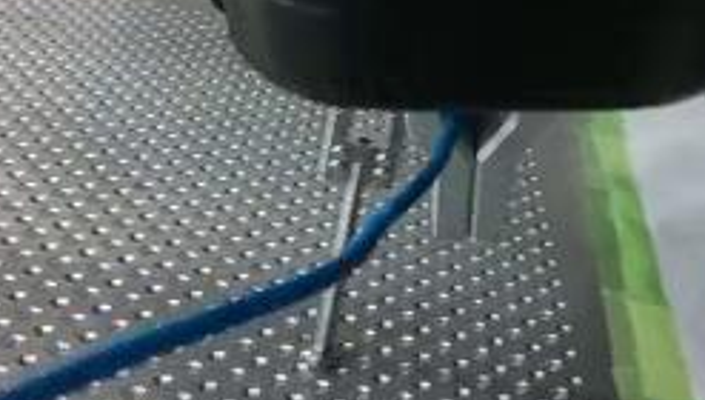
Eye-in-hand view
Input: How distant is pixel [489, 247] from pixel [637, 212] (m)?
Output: 0.13m.
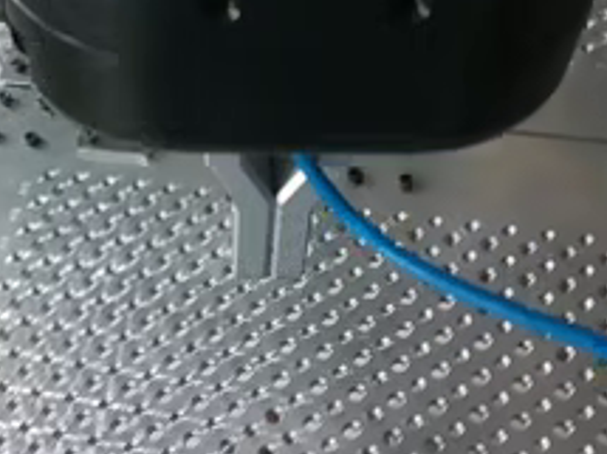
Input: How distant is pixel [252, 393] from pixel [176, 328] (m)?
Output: 0.06m.
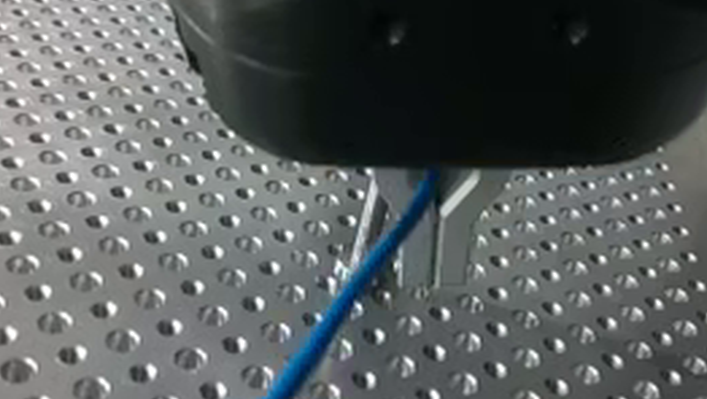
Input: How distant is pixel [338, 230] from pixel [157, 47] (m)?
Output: 0.16m.
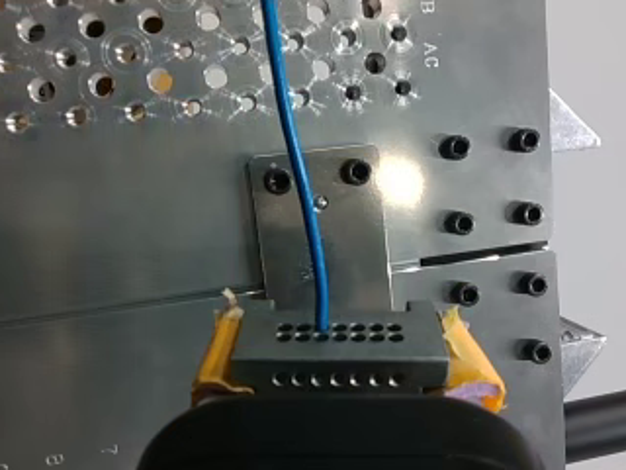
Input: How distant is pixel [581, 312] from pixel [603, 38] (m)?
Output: 0.13m.
